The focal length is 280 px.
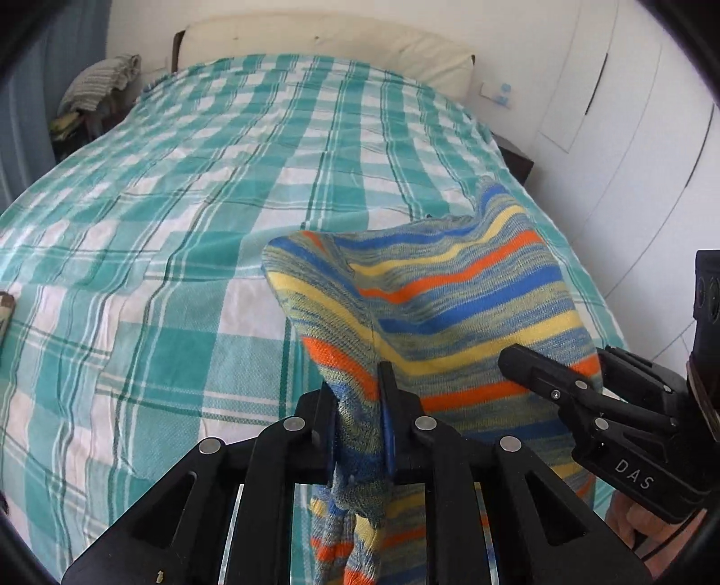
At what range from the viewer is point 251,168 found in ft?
1.681

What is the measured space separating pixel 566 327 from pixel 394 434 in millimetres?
102

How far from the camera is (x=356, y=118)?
2.754 ft

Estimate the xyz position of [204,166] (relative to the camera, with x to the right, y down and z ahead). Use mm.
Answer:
(-339, -295, 500)

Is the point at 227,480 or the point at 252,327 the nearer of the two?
the point at 227,480

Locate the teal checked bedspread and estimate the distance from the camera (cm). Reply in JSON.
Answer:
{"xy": [203, 180], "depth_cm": 45.5}

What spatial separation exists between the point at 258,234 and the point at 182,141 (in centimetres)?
57.3

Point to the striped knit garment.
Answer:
(450, 297)

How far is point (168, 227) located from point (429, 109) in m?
1.155

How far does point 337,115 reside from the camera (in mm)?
842

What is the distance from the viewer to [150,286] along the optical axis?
27.7 centimetres

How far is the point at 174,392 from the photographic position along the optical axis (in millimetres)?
218

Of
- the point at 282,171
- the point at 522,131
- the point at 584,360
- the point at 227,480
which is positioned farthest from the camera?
the point at 522,131

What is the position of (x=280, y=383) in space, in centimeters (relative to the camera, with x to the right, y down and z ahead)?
(-7.3, 8.2, 25.2)

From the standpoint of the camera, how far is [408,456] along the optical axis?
2.70 inches

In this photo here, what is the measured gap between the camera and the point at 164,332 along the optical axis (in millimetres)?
251

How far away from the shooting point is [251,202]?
0.424 meters

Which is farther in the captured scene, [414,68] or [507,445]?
[414,68]

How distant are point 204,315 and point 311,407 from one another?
0.800 feet
